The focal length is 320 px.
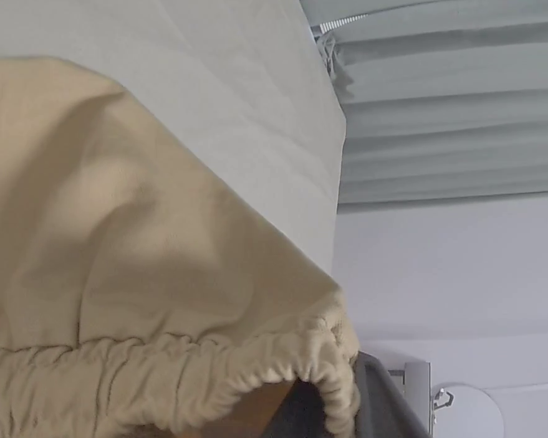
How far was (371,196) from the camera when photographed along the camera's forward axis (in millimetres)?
1982

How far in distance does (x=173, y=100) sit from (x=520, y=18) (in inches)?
47.28

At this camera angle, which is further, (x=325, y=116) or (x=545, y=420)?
(x=545, y=420)

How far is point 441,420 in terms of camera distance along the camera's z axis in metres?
1.922

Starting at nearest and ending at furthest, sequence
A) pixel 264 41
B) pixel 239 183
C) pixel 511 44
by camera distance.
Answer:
pixel 239 183 < pixel 264 41 < pixel 511 44

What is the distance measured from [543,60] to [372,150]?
3.071 feet

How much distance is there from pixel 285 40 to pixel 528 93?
1.117m

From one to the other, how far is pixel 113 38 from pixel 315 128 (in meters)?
0.834

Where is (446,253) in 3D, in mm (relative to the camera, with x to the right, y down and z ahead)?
(1094, 238, 1879)

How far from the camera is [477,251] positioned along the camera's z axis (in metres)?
1.789

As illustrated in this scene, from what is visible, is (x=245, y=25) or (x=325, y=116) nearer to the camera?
(x=245, y=25)

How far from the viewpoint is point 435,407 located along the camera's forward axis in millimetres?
1968

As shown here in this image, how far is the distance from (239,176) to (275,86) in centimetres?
31.6

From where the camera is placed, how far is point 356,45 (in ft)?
3.828

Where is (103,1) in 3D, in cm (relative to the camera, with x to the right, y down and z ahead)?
(-23.0, -26.7, 34.3)

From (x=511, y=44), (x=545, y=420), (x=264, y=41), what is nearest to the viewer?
(x=264, y=41)

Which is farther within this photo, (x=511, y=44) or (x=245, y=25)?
(x=511, y=44)

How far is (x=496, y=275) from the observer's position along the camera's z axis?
171.6 cm

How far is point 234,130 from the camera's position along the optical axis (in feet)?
2.079

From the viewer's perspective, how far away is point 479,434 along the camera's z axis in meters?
1.770

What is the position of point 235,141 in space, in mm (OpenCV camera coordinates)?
(-79, -153, 637)

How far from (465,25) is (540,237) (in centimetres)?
148.4

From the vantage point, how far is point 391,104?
1399 mm
